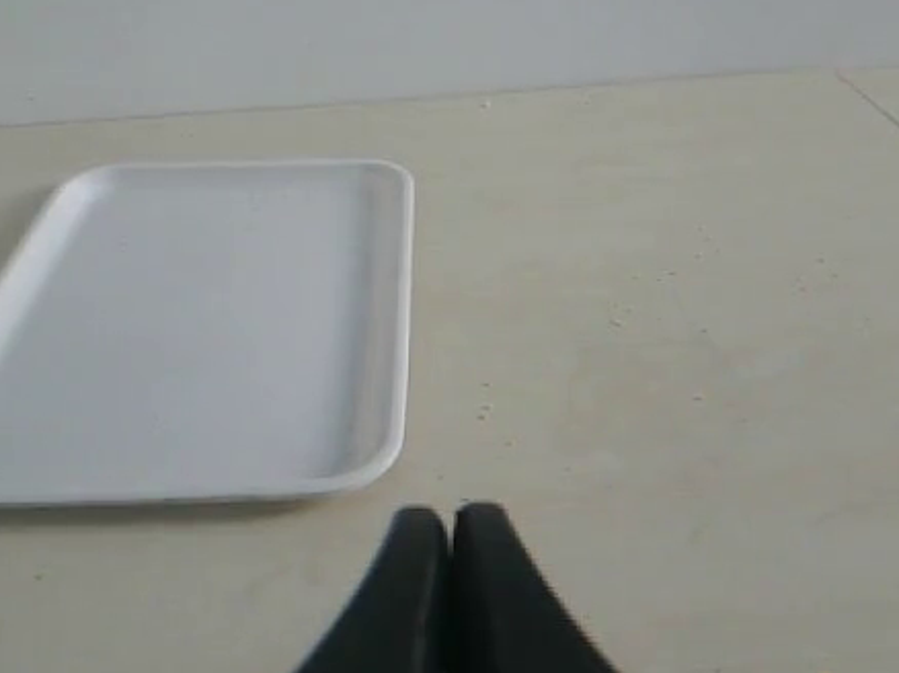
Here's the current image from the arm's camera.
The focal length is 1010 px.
left/right distance from the fingertips to the white tray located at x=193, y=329 Answer: Left: 11.4 centimetres
How much more forward travel do the fingers need to be level with the white tray? Answer: 32.6 centimetres
